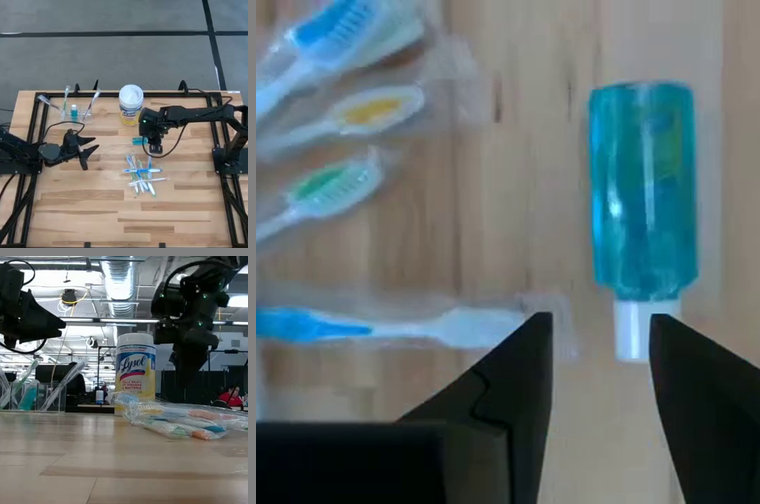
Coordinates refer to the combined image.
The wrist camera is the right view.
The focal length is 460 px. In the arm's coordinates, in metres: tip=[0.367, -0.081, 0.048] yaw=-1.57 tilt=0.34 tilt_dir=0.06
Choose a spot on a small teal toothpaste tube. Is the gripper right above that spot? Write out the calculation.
Small teal toothpaste tube: pixel (643, 189)
Spot straight below the gripper: (591, 299)
Error right in the image: about 0.015 m
Error up in the image: about 0.038 m
Image right, in the arm's axes = (cos(yaw), sin(yaw)) = (cos(-1.57), sin(-1.57)) = (0.001, -1.000)
Image up, in the arm's axes = (-sin(yaw), cos(yaw)) = (1.000, 0.001)
Move = error right * image right + error up * image up = 0.015 * (0.001, -1.000) + 0.038 * (1.000, 0.001) = (0.038, -0.015) m
New position = tip + move = (0.367, -0.081) + (0.038, -0.015) = (0.405, -0.096) m
Distance to move = sqrt(0.038^2 + (-0.015)^2) = 0.041 m
Lined up (within 0.02 m)? 0.041 >= 0.02, so no
